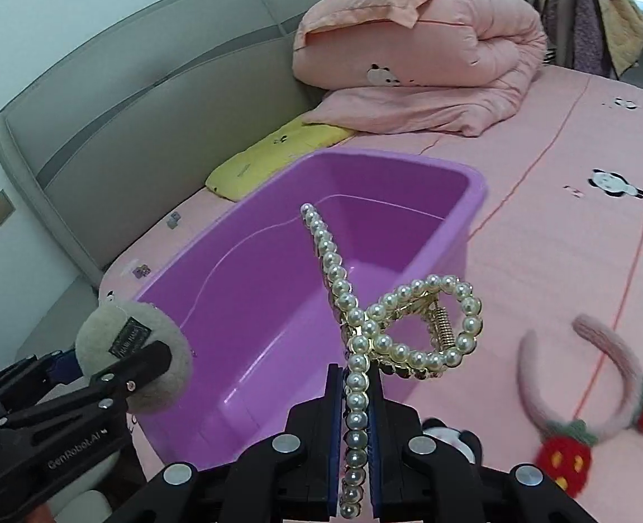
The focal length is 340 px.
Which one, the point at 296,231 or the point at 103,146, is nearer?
the point at 296,231

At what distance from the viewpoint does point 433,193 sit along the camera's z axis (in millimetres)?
355

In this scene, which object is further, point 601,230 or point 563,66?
point 563,66

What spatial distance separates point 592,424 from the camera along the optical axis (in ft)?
0.781

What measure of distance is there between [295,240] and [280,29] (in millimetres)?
920

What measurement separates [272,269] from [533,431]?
365mm

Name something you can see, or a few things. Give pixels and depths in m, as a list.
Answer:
- tub (472,196): 0.277 m
- pink strawberry headband (611,386): 0.255 m

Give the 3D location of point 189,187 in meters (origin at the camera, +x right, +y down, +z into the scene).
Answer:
(-0.406, -0.232, 0.989)

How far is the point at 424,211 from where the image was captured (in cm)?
38.0

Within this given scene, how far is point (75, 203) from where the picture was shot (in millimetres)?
785

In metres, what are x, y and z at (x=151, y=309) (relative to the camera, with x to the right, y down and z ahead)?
(-0.104, 0.027, 0.190)

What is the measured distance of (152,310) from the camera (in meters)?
0.189

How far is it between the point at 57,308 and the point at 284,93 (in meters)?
1.064

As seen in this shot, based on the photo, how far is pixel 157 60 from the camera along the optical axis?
0.795 metres

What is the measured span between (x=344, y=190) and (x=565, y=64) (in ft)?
4.503

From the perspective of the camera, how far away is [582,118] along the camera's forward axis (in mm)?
675

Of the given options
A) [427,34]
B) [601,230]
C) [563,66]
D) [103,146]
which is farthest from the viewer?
[563,66]

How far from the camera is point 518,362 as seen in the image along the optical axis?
32.6cm
